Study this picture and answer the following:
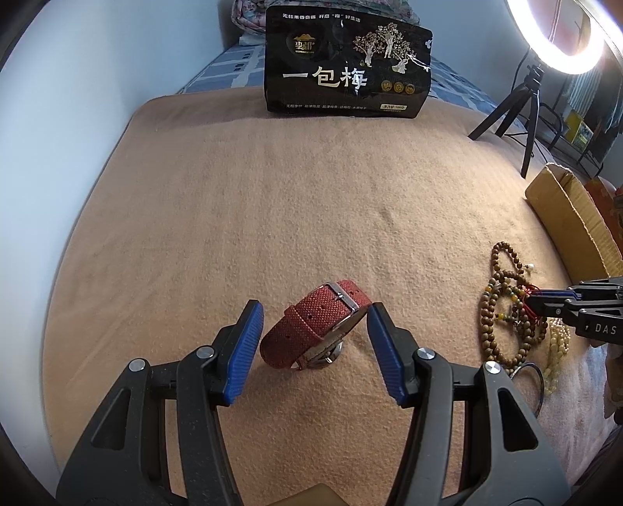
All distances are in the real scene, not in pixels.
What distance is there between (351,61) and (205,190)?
0.240 m

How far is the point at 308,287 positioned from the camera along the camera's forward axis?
0.163 meters

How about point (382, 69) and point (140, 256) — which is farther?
point (382, 69)

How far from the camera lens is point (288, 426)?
0.113m

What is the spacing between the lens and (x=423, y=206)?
0.213 metres

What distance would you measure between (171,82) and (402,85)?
1.561 feet

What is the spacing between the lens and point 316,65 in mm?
234

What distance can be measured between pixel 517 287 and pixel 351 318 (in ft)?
0.628

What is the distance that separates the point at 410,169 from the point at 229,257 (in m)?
0.207

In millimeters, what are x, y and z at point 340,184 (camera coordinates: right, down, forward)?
(26, -58, 220)

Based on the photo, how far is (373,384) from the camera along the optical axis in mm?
130

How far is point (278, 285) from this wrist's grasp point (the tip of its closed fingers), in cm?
4.1

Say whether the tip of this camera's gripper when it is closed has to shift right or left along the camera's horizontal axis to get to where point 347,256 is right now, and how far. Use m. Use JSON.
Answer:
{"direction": "right", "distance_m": 0.026}

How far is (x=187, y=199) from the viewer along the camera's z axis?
0.198 meters

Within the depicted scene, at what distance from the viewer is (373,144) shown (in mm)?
263

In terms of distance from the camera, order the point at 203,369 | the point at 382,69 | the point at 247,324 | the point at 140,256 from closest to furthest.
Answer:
the point at 203,369, the point at 247,324, the point at 140,256, the point at 382,69

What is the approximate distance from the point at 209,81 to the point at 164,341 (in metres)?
0.551

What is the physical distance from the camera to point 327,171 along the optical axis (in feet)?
0.749

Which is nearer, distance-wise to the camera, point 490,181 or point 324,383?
point 324,383

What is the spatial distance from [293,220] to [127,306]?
15.4cm

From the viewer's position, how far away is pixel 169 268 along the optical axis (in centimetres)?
16.2

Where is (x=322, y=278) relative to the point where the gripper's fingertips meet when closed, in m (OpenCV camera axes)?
(0.007, -0.012, 0.037)

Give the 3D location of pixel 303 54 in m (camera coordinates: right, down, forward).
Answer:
(-0.012, -0.230, 0.221)

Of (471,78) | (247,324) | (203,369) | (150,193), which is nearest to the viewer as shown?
(203,369)

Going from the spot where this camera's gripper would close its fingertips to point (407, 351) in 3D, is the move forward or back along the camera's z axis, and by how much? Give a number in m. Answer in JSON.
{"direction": "back", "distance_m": 0.055}

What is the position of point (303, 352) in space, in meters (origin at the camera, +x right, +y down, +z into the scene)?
(-0.004, 0.047, 0.099)

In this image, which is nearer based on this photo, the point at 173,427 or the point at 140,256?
the point at 173,427
